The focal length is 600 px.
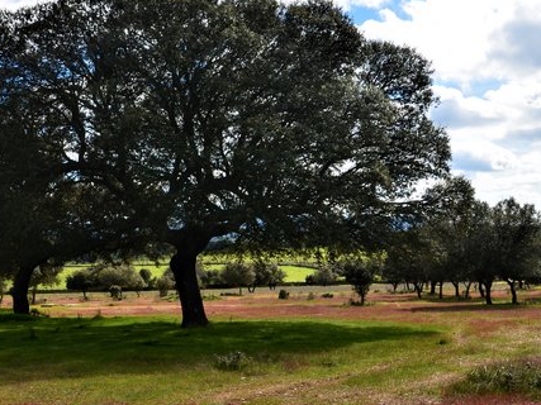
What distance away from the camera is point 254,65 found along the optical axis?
34.2m

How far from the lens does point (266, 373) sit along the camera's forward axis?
21.8 m

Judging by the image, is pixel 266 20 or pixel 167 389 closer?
pixel 167 389

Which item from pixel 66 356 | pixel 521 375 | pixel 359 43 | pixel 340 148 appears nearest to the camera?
pixel 521 375

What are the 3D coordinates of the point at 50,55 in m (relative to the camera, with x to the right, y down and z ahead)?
(-13.11, -8.81, 34.53)

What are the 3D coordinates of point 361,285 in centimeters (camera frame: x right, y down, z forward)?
(1068, 985, 7240)

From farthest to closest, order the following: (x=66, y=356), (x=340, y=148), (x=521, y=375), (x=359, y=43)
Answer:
(x=359, y=43)
(x=340, y=148)
(x=66, y=356)
(x=521, y=375)

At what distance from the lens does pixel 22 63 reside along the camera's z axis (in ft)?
112

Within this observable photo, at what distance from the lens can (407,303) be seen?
76.4 meters

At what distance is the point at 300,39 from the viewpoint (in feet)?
124

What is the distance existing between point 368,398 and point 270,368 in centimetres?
621

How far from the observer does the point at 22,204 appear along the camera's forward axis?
3056cm

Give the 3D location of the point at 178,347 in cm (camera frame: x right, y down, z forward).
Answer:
(-445, 695, 2828)

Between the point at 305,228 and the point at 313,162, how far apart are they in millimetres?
3804

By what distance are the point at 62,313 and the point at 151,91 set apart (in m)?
29.9

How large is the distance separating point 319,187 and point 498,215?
150 feet

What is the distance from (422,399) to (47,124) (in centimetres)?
2758

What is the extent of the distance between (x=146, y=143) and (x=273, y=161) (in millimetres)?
6738

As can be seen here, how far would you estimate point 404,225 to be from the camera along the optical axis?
38.4 m

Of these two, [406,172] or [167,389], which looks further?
[406,172]

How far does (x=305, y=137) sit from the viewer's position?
32589 millimetres

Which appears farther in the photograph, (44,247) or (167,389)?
(44,247)

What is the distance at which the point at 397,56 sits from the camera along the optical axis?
4133cm
